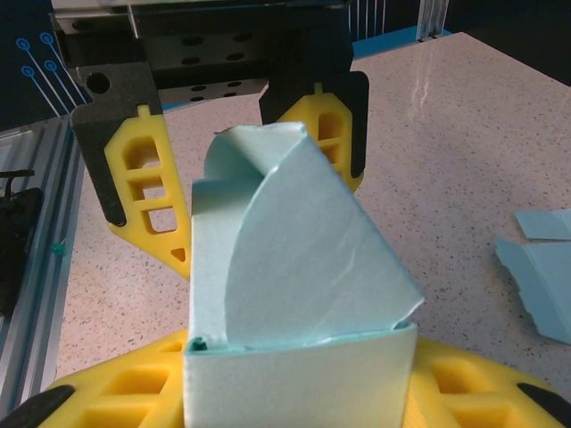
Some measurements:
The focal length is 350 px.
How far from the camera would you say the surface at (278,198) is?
2.4 inches.
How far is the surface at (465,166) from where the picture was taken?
16.4 inches.
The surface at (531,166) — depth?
15.9 inches.
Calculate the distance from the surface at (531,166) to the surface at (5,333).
23.3 inches.
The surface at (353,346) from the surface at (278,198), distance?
1.1 inches.
